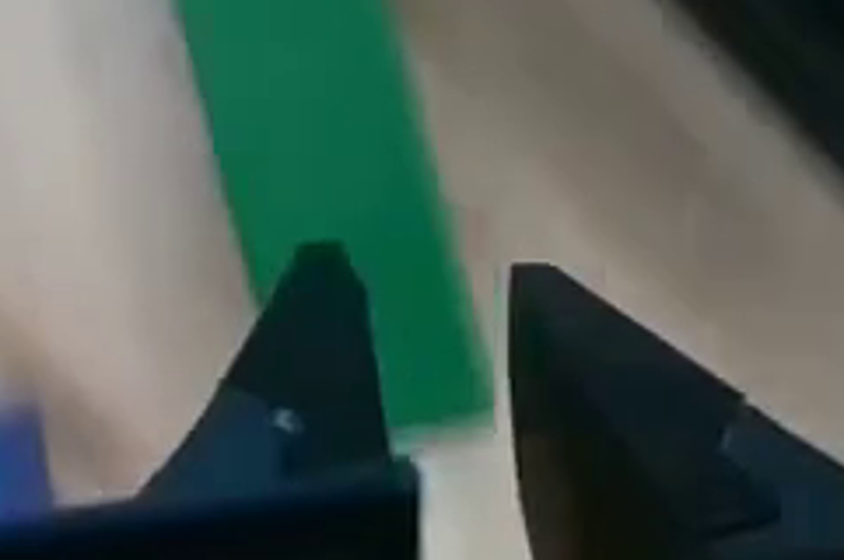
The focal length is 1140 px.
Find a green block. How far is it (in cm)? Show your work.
Location: (306, 85)
Edge pixels: (219, 162), (422, 109)
Span in pixels = sqrt((422 - 219)^2 + (162 - 109)^2) = 210 px
Actual span: about 2.3 cm
Depth = focal length * actual span / span in pixels = 1140 * 2.3 / 210 = 12.5 cm
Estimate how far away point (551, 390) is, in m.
0.09
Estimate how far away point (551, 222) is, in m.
0.14
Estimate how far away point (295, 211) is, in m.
0.13
